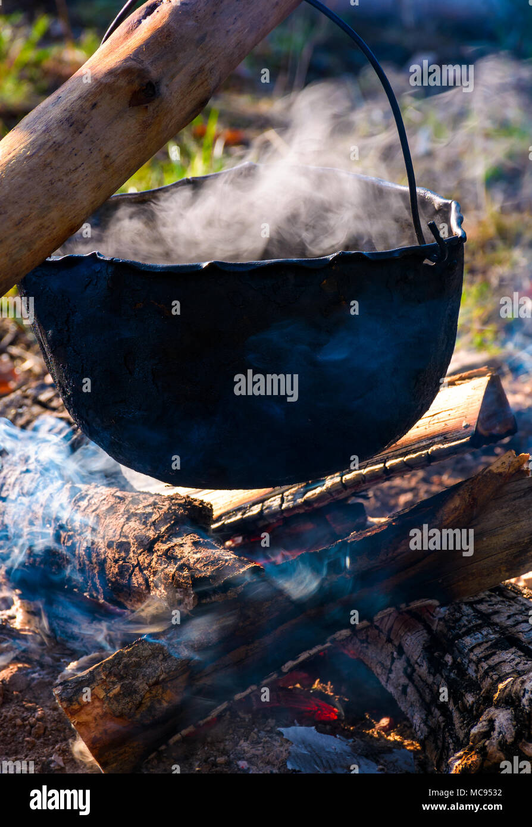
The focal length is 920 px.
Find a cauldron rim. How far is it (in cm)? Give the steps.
Position in the image: (304, 264)
Endpoints: (50, 257), (460, 224)
Span in pixels = sqrt((460 - 50)^2 + (257 - 224)^2) = 411 px
True span: about 27.1 cm
Depth = focal length * true span / span in pixels = 920 * 27.1 / 411 = 60.7 cm
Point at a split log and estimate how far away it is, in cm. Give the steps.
Position in the image: (419, 447)
Endpoints: (213, 529), (506, 400)
Span in pixels = sqrt((506 - 213)^2 + (529 - 400)^2) = 320 px
True span: about 29.7 cm
Depth = focal length * true span / span in pixels = 920 * 29.7 / 320 = 85.4 cm
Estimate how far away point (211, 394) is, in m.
0.620
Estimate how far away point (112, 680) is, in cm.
65.3
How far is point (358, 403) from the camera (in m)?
0.637
